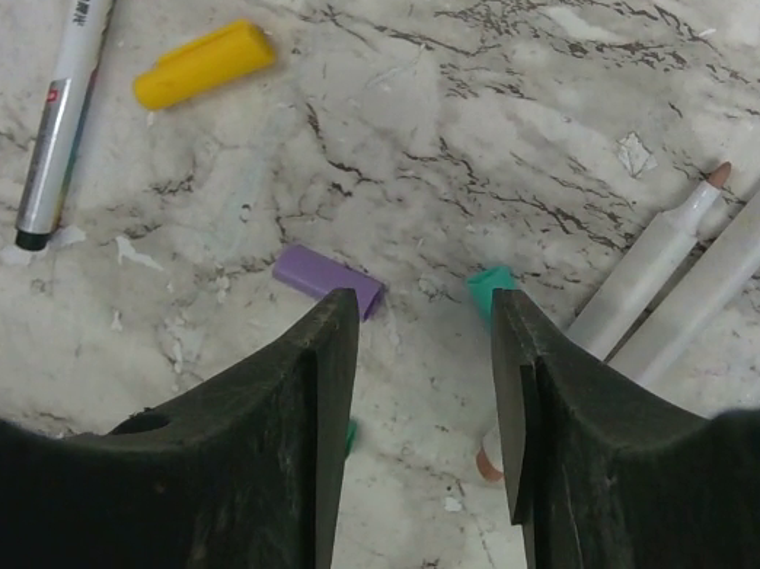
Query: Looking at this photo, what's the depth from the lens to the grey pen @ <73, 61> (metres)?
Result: 0.181 m
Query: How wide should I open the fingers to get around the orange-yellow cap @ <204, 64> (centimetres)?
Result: 1.5 cm
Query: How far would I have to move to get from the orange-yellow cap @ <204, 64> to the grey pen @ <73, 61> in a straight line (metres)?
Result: 0.041 m
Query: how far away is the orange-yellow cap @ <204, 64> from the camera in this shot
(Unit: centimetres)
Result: 17.5 cm
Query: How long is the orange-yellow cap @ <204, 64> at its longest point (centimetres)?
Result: 4.2 cm
